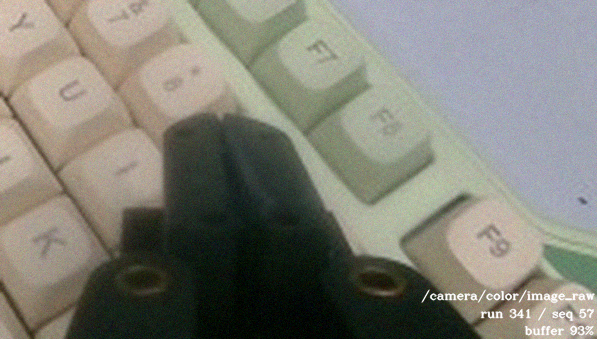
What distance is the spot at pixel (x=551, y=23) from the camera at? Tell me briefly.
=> The spot at pixel (x=551, y=23) sits about 22.8 cm away.
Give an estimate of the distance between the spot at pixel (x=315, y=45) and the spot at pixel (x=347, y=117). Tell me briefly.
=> They're about 1.7 cm apart.
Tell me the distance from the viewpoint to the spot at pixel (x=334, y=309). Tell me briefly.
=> Close to 7.2 cm.
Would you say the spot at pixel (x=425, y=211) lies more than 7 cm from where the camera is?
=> yes
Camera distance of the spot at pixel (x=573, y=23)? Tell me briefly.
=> Maybe 23.1 cm.
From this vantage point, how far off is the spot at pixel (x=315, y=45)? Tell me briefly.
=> Around 13.8 cm.
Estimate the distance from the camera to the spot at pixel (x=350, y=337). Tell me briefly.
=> Looks like 6.8 cm.
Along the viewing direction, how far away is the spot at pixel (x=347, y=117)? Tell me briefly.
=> That's 13.3 cm.
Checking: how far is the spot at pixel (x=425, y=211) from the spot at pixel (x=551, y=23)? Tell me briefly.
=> Just about 11.7 cm.
